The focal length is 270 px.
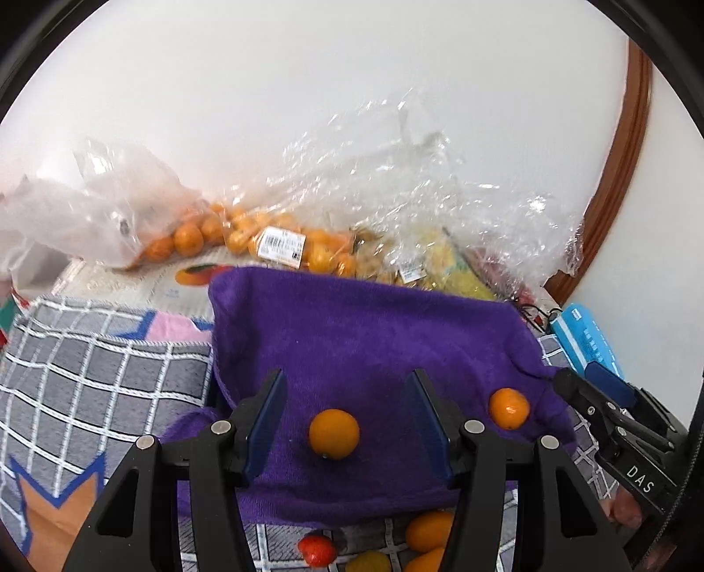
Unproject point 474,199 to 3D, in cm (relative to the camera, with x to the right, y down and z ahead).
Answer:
(16.4, -13.5, 30.0)

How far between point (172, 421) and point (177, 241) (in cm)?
21.9

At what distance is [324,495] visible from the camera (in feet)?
0.48

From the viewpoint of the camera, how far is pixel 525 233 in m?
0.28

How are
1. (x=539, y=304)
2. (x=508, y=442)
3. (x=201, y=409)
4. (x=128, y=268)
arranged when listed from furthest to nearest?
(x=539, y=304), (x=128, y=268), (x=201, y=409), (x=508, y=442)

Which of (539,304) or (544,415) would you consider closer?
(544,415)

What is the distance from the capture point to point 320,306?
262 millimetres

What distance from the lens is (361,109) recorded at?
0.747ft

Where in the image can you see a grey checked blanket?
(88, 379)

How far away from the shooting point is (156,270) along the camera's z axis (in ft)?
0.84

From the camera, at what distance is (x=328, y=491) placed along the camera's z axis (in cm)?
14.9

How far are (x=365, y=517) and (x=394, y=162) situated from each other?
0.37 m

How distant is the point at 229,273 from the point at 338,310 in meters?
0.11

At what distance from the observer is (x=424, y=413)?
3.55 inches

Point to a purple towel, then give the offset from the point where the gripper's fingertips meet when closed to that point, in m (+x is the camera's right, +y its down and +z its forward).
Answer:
(374, 335), offset (0.028, -0.005, 0.137)

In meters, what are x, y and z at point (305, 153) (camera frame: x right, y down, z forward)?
(-0.047, -0.172, 0.268)

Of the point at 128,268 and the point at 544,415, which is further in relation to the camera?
the point at 128,268

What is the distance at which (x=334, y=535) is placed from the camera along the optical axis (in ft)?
0.42

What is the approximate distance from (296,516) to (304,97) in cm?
41.2
